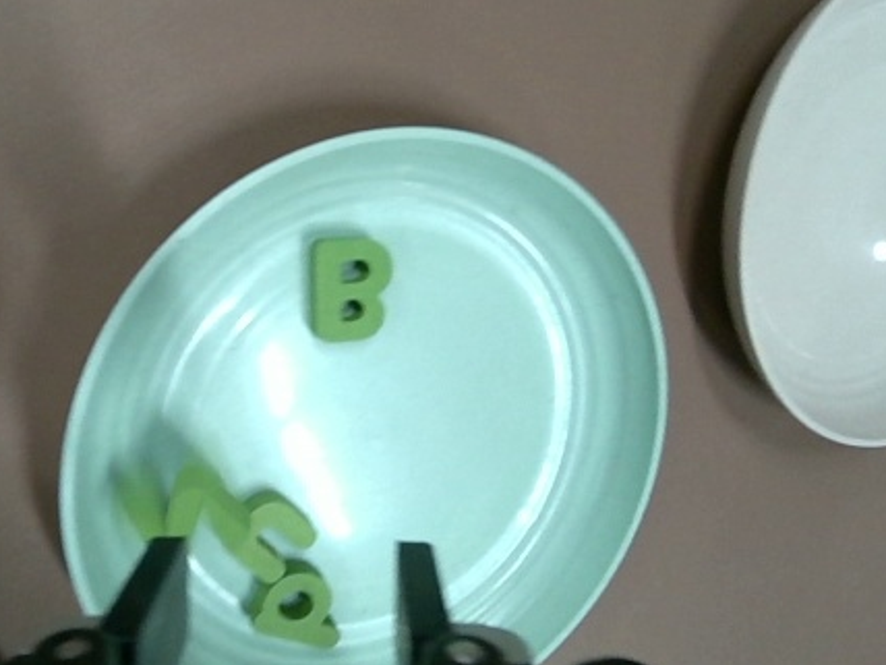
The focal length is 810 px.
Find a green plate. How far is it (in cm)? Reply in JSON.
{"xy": [584, 421], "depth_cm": 28.6}
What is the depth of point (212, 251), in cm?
21.9
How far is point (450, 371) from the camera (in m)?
0.267
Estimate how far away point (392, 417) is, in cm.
26.3
